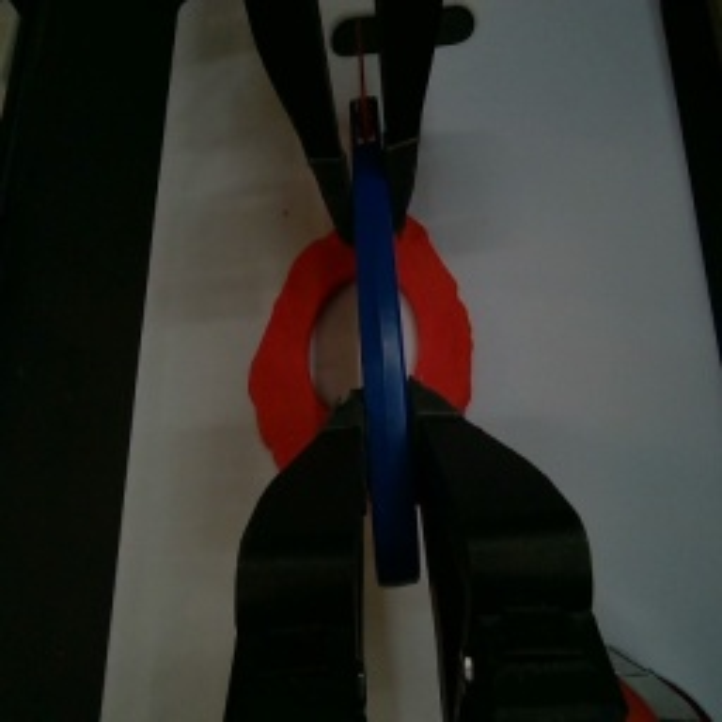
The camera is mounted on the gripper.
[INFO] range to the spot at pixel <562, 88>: 23.2cm
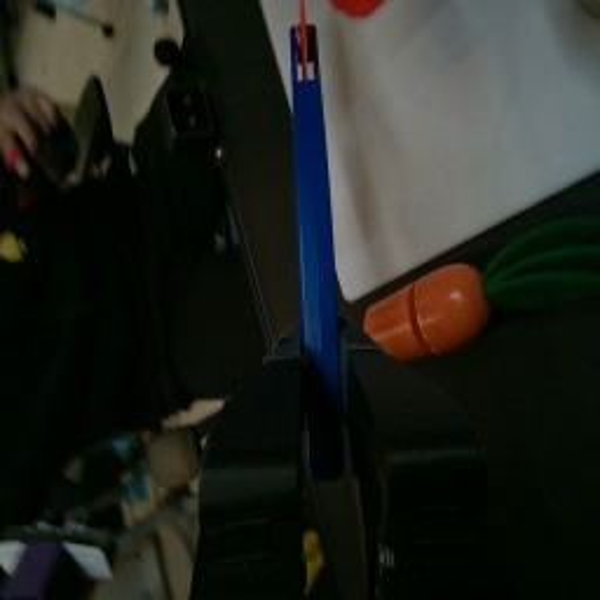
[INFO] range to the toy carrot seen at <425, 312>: 21.7cm
